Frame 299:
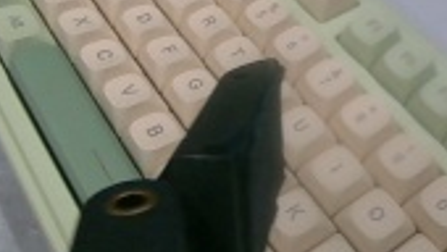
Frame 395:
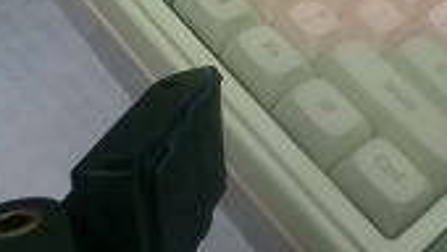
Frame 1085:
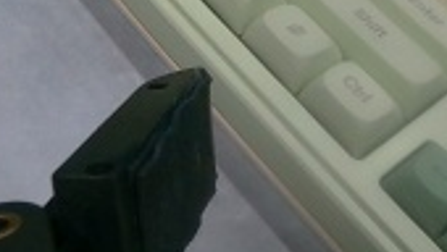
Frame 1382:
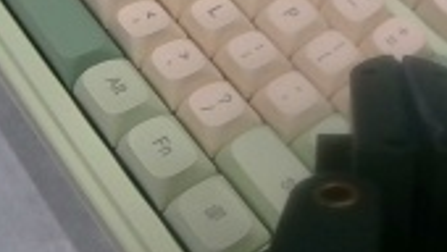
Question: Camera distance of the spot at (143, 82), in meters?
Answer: Close to 0.170 m.

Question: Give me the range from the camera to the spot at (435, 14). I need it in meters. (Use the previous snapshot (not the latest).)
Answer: It's about 0.155 m away.

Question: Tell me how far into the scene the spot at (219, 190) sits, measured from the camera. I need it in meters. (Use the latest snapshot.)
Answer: About 0.150 m from the camera.

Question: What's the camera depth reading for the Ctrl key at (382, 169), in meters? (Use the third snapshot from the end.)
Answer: Somewhere near 0.139 m.

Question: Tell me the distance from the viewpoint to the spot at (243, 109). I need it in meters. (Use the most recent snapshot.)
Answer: About 0.161 m from the camera.

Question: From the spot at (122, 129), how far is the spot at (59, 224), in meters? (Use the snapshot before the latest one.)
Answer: It's about 0.014 m.

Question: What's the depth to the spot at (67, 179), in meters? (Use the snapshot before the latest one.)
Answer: The spot at (67, 179) sits about 0.072 m away.

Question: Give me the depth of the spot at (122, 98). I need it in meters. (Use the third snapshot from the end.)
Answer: 0.182 m or so.

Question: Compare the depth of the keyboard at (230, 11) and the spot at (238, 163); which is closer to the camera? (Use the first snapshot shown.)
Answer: Going with the spot at (238, 163).

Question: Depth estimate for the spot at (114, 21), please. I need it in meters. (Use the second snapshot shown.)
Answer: Looks like 0.188 m.

